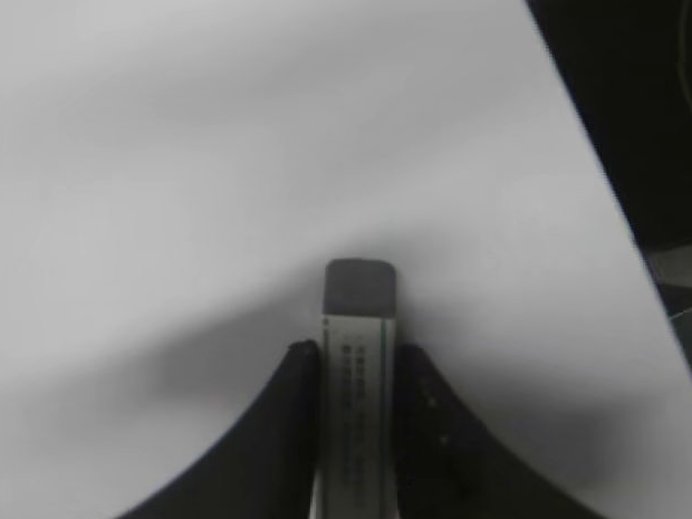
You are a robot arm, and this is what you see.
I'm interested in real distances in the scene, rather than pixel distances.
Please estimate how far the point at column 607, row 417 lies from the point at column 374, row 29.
about 9.7 centimetres
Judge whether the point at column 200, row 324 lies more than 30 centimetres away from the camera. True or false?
false
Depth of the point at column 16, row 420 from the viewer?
about 13.2 centimetres
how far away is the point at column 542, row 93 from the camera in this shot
about 11.4 centimetres
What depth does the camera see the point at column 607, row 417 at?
about 12.0 centimetres
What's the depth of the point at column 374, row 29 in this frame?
about 11.5 centimetres
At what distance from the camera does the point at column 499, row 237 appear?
about 11.8 centimetres
